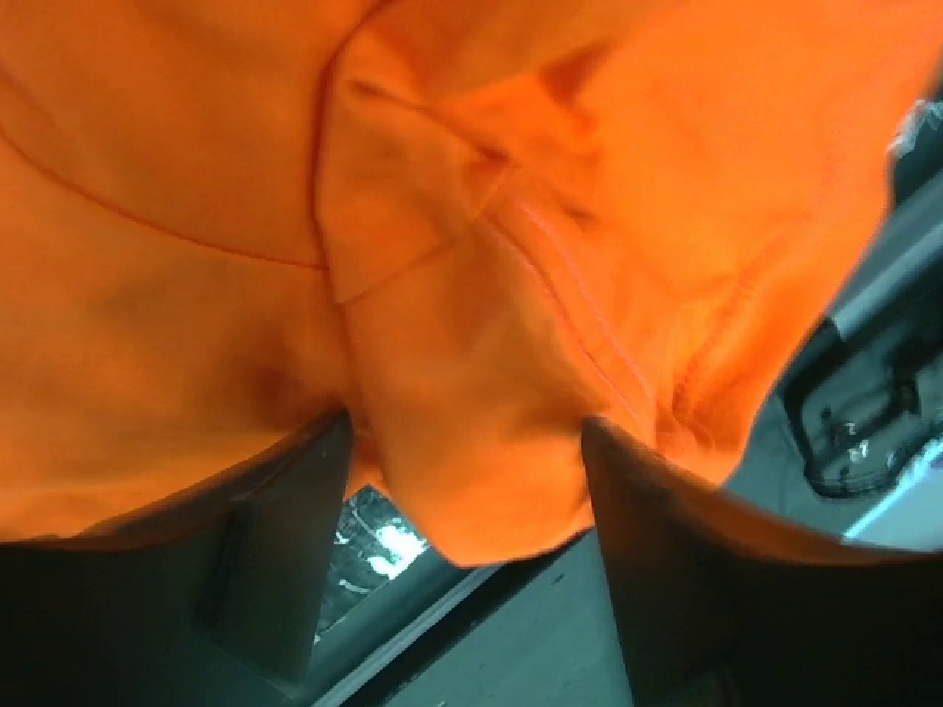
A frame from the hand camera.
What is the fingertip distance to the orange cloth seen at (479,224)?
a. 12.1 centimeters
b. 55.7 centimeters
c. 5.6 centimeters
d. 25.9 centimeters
c
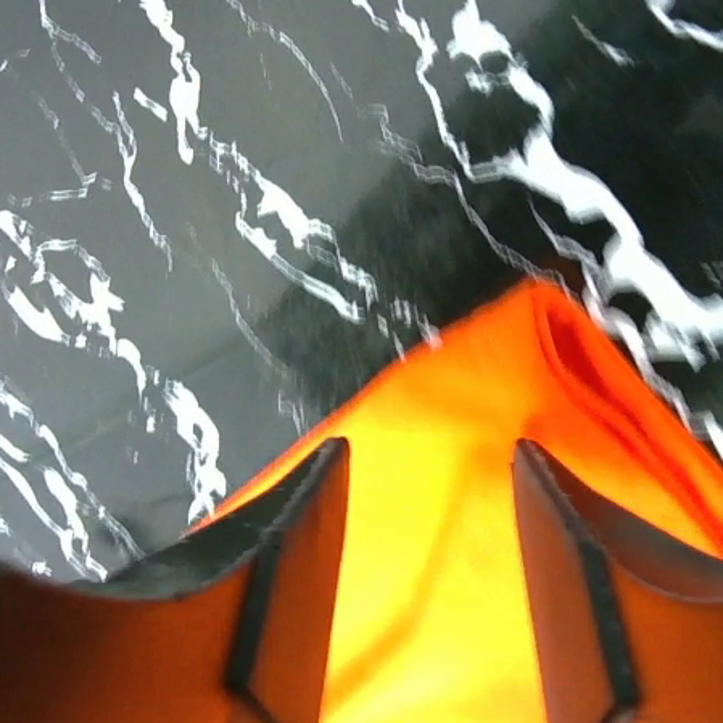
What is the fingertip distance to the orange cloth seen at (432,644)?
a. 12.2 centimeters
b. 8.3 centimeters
b
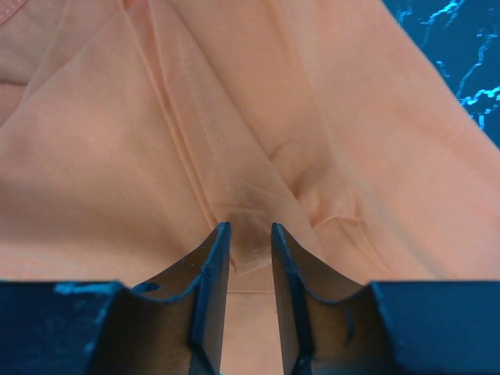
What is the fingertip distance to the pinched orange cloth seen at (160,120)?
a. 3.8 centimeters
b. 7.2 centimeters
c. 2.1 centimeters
b
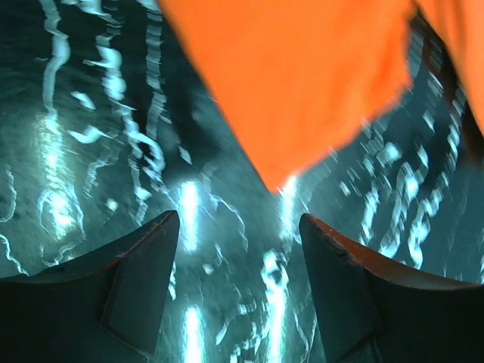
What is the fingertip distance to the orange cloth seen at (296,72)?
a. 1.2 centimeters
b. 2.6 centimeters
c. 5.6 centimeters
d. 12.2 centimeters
d
